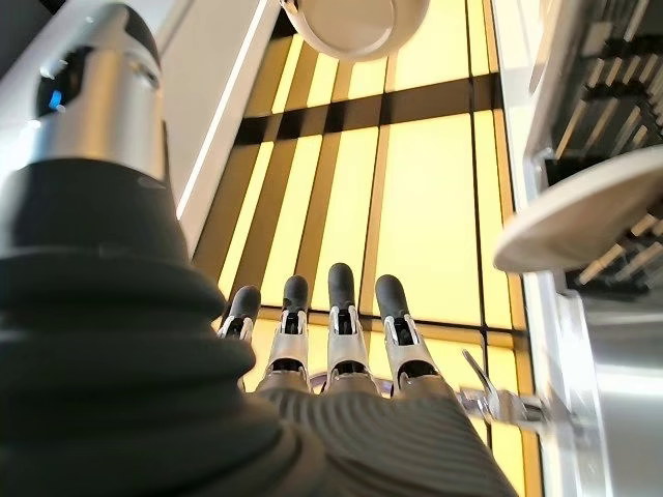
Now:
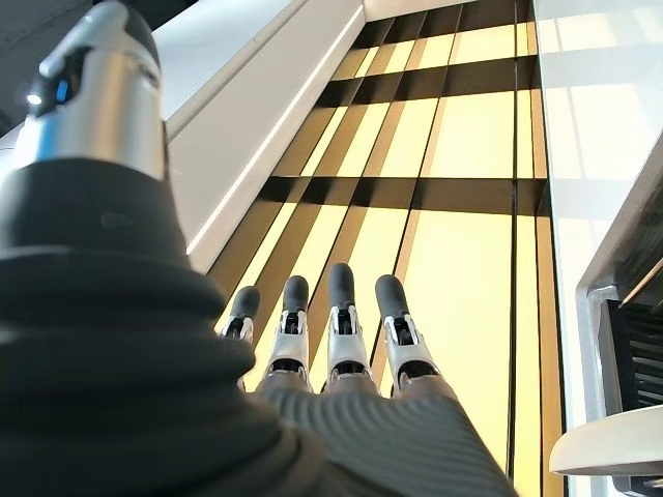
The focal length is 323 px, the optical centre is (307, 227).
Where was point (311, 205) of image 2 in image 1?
[287, 141]
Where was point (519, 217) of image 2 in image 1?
[477, 114]
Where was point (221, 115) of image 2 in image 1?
[181, 61]
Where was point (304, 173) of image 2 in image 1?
[274, 109]
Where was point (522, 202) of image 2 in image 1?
[479, 99]
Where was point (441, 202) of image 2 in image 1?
[408, 114]
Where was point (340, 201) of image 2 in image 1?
[314, 131]
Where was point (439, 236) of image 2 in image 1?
[409, 145]
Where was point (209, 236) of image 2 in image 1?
[198, 185]
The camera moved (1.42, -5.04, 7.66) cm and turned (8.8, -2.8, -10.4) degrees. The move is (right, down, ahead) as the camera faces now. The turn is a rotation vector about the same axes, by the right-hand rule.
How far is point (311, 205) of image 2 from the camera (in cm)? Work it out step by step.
Match in image 1: (287, 141)
Lens distortion: small
With the camera's turn undone = (287, 141) rotated by (-8.8, 2.8, 10.4) degrees = (314, 192)
Disparity in y = 192 - 205 = -13 px
Pixels from centre = 192 - 227 = -35 px
Depth = (focal length × move down - pixels from centre × move ahead) / disparity = (323 × (-5.04) - (-35) × 7.66) / (-13) = (-1627.92 - (-268.1)) / (-13) = -1359.82 / (-13) = 104.6 cm
